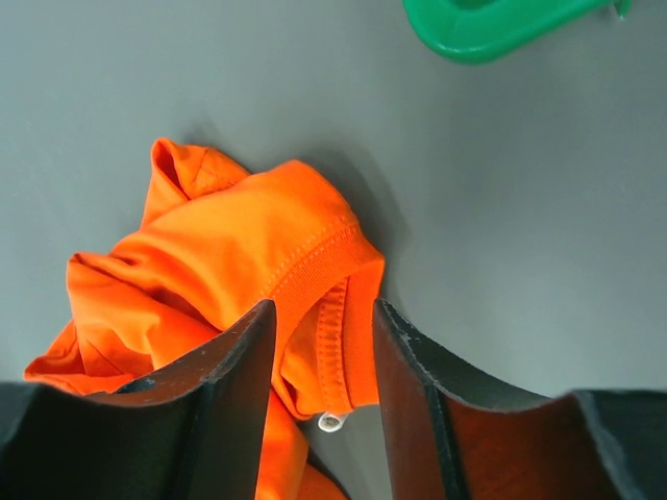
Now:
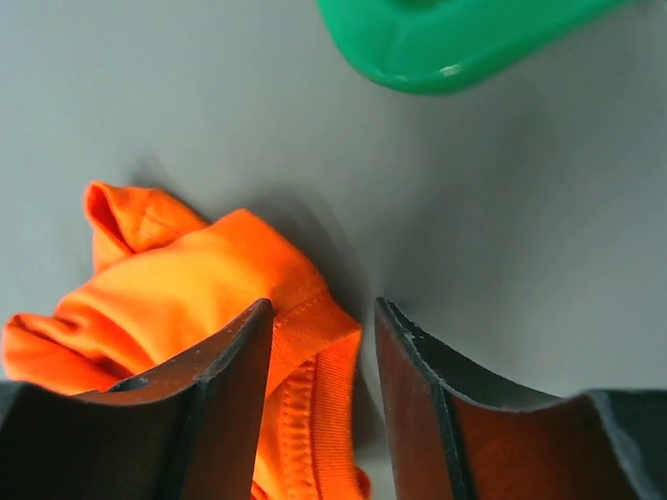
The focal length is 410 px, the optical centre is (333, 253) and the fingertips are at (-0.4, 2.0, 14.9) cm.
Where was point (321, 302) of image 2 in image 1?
[353, 233]
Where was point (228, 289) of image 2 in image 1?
[276, 225]
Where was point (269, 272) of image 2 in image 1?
[311, 210]
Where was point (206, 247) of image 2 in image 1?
[256, 193]
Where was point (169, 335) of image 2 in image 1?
[224, 265]
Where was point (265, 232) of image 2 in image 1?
[311, 177]
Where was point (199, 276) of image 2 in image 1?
[250, 216]
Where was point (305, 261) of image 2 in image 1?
[343, 201]
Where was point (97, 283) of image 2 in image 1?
[156, 225]
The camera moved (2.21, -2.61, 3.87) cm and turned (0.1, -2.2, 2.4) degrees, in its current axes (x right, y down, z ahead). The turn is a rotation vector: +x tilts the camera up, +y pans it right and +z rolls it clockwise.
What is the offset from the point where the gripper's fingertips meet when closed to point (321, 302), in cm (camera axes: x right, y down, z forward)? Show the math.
Same point in image 1: (353, 233)
Lens distortion: small
Corrected for the turn = (353, 233) rotated by (-0.1, 2.2, -2.4) degrees = (368, 233)
Shift in y = 233 - 302 = -69 px
Pixels from centre = 233 - 253 = -20 px
Depth = (focal length × move down - pixels from centre × move ahead) / shift = (410 × (-2.61) - (-20) × 3.87) / (-69) = (-1070.1 - (-77.4)) / (-69) = -992.7 / (-69) = 14.4 cm
Right of the camera = (x - centre x) × depth / focal length = (321 - 333) × 14.4 / 410 = -0.4 cm
Down from the camera = (y - centre y) × depth / focal length = (302 - 253) × 14.4 / 410 = 1.7 cm
From the fingertips = (right, down, depth) - fingertips = (-0.4, 1.7, 14.4) - (-0.4, 2.0, 14.9) = (0.0, -0.3, -0.5) cm
Between the fingers? yes
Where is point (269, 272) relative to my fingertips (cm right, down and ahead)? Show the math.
Same point in image 1: (311, 210)
Lens distortion: small
Corrected for the turn = (311, 210) rotated by (-0.1, 2.2, -2.4) degrees = (325, 211)
Shift in y = 211 - 272 = -61 px
Pixels from centre = 211 - 253 = -42 px
Depth = (focal length × move down - pixels from centre × move ahead) / shift = (410 × (-2.61) - (-42) × 3.87) / (-61) = (-1070.1 - (-162.54)) / (-61) = -907.56 / (-61) = 14.9 cm
Right of the camera = (x - centre x) × depth / focal length = (269 - 333) × 14.9 / 410 = -2.3 cm
Down from the camera = (y - centre y) × depth / focal length = (272 - 253) × 14.9 / 410 = 0.7 cm
From the fingertips = (right, down, depth) - fingertips = (-2.3, 0.7, 14.9) - (-0.4, 2.0, 14.9) = (-1.9, -1.3, 0.0) cm
Between the fingers? maybe
